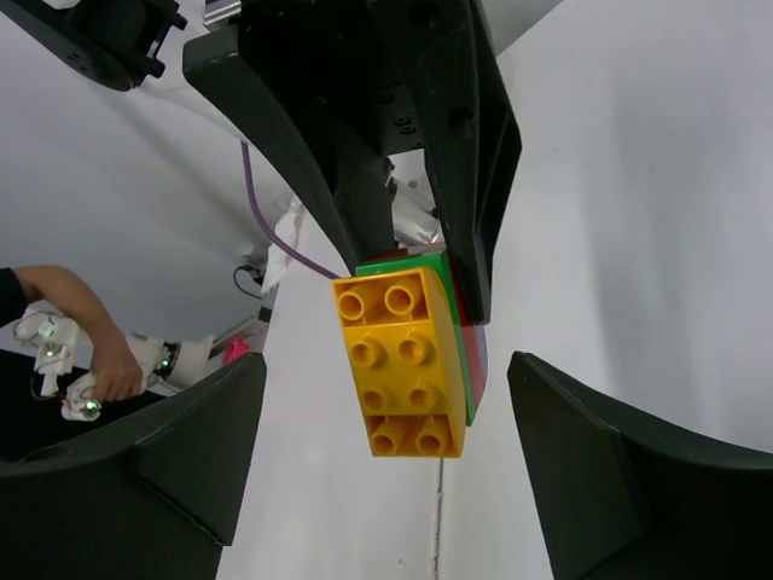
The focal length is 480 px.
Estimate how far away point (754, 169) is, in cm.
32.8
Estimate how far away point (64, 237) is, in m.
1.243
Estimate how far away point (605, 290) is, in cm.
38.4
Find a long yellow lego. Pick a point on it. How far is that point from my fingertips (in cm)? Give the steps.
Where the fingertips would meet: pixel (386, 365), depth ≈ 14.9 cm
Long yellow lego: pixel (395, 313), depth ≈ 14.1 cm
Forward = object depth - fingertip depth = 14.1 - 14.9 = -0.8 cm
Right of the fingertips ≈ 0.3 cm
Down from the fingertips ≈ -1.6 cm
Total distance = sqrt(forward^2 + right^2 + down^2) = sqrt((-0.8)^2 + 0.3^2 + (-1.6)^2) = 1.8 cm
